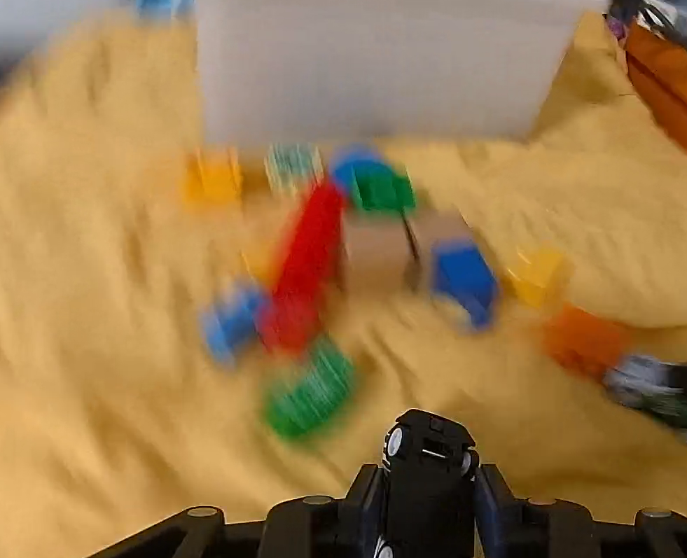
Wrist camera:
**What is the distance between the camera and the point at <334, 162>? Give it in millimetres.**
~313 millimetres

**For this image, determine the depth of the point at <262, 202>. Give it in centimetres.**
~29.2 centimetres

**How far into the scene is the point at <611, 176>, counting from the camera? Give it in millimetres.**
~342 millimetres

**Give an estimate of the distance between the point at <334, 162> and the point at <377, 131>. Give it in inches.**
~1.7 inches

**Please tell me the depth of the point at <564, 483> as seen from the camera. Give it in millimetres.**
~173 millimetres

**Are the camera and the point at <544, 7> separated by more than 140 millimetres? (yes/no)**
Yes

